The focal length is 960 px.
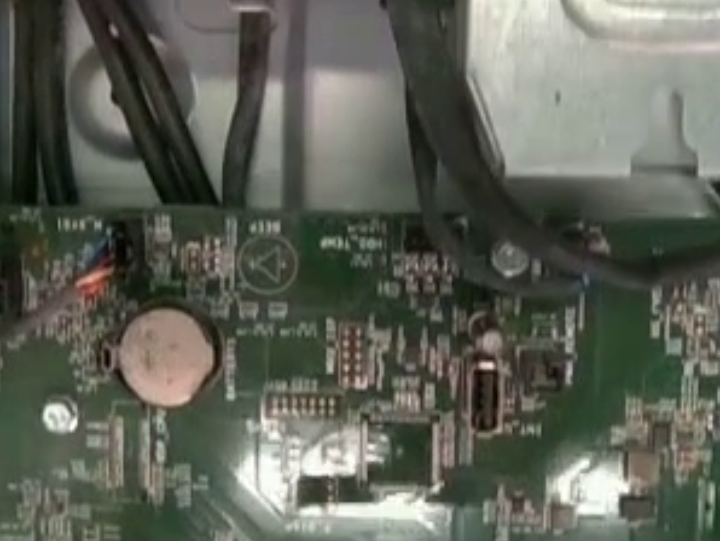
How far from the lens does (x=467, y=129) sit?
12.8 cm

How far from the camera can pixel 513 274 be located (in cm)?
20.0

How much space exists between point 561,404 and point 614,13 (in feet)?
0.353

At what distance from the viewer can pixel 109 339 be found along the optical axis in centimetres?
20.4

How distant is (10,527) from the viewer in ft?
0.687

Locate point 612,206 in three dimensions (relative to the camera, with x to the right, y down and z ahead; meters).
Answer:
(0.054, -0.014, 0.206)

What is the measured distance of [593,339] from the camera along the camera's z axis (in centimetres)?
20.1

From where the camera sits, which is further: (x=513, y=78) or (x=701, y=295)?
(x=701, y=295)

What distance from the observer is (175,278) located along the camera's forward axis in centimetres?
20.2

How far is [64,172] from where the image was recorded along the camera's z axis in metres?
0.214

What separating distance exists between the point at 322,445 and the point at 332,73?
0.264 feet

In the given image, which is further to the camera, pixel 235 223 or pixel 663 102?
pixel 235 223

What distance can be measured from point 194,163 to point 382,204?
0.042m

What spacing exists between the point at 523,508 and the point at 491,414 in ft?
0.091

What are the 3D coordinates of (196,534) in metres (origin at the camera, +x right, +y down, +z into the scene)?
(-0.035, 0.056, 0.208)

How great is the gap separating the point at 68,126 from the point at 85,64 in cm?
1.5

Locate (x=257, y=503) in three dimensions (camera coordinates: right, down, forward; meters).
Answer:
(-0.022, 0.049, 0.207)

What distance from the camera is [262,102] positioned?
8.37 inches

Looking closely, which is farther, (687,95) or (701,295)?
(701,295)

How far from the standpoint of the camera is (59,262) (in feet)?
0.664

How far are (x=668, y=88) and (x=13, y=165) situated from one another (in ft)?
0.492
